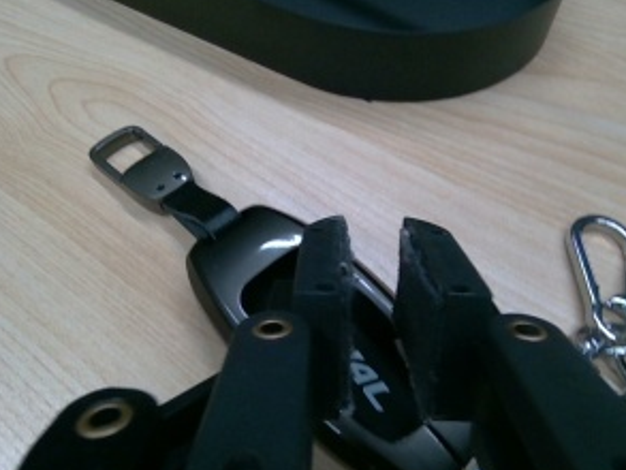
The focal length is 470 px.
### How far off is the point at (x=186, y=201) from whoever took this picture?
Approximately 14.7 cm.

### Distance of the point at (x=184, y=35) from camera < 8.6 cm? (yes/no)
No.

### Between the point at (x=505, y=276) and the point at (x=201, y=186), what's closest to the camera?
The point at (x=505, y=276).

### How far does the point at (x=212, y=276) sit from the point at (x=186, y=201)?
Approximately 3.1 cm.

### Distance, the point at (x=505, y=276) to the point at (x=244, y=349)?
Approximately 9.8 cm.

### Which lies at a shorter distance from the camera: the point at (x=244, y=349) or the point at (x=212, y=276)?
The point at (x=244, y=349).

